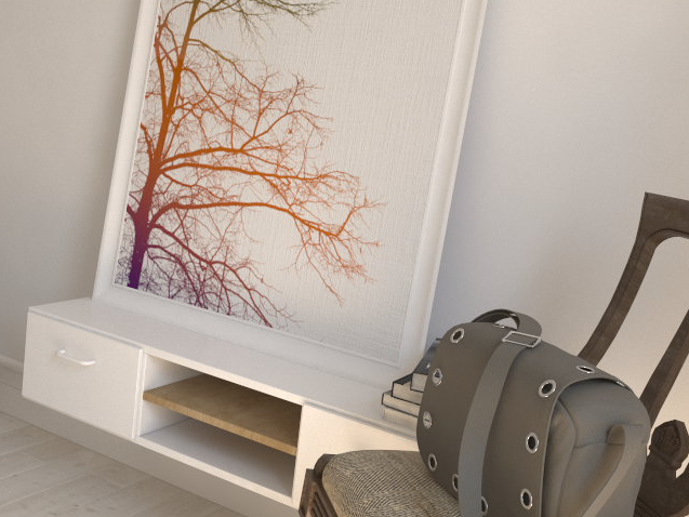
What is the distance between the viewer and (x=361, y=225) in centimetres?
187

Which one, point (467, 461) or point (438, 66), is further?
point (438, 66)

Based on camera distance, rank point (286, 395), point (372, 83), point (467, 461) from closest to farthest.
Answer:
point (467, 461) < point (286, 395) < point (372, 83)

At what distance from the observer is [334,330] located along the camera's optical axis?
1.89m

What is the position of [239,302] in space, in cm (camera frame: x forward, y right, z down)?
(201, -22, 9)

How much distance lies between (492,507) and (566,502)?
12 cm

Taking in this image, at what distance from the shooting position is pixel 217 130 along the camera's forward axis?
2053 millimetres

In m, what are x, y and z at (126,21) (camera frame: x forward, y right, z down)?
(2.30, -0.54, -0.59)

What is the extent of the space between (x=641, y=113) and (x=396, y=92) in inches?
17.6

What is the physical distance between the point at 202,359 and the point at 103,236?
0.51m

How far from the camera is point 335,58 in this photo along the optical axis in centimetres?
191

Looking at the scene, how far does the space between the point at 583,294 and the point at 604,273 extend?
0.18ft

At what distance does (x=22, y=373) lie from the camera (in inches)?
102

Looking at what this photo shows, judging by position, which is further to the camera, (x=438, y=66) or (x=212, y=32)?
(x=212, y=32)

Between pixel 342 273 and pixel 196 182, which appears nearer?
pixel 342 273

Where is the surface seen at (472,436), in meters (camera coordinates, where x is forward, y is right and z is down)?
(1.16, 0.15, 0.21)

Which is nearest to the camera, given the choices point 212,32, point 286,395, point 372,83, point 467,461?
point 467,461

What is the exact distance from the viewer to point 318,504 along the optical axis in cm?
140

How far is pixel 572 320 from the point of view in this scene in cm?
180

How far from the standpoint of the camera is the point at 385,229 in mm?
1844

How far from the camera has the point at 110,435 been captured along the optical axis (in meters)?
2.43

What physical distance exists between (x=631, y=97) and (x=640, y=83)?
0.03m

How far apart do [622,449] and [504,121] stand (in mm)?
871
